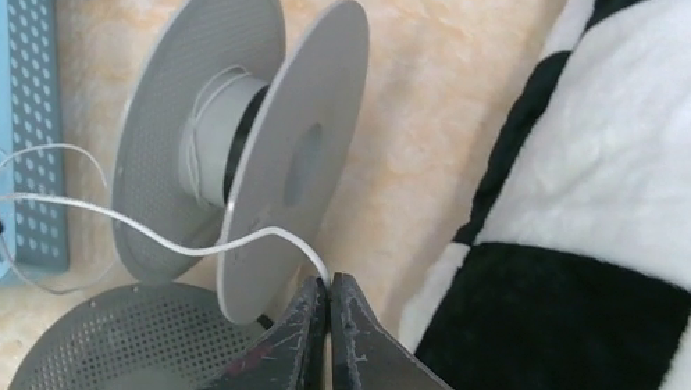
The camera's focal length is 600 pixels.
**Question:** in the picture how much farther away the spot at pixel <502, 86> is than the spot at pixel <587, 129>
**Answer:** approximately 17.3 cm

**Question:** What's the distance to the spot at pixel <220, 315> from the camera position?
**Answer:** approximately 37.9 cm

**Question:** Report the depth value at the spot at pixel <466, 346>.
**Answer:** approximately 28.8 cm

**Question:** Which of these two is further from the camera: the spot at pixel <339, 265>, the spot at pixel <156, 190>?
**Answer:** the spot at pixel <339, 265>

**Question:** how far away is the spot at pixel <629, 238> from the camera in this shot
**Answer:** approximately 25.0 cm

